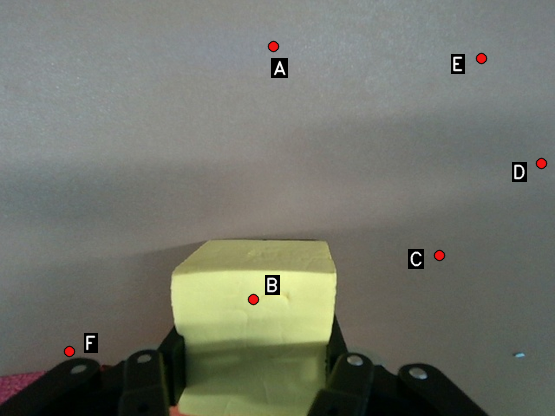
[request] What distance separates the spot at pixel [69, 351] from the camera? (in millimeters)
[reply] Depth: 191 mm.
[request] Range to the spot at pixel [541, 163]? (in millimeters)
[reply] The depth is 183 mm.
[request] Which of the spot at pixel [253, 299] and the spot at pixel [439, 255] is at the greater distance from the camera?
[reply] That would be the spot at pixel [439, 255].
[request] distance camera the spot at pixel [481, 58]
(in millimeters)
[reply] It's roughly 165 mm from the lens.
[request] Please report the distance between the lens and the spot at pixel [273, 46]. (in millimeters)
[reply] Approximately 156 mm.
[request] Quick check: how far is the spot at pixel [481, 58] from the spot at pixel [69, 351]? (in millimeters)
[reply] It comes to 272 mm.
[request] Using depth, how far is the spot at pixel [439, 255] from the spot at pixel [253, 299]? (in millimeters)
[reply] Roughly 126 mm in a straight line.
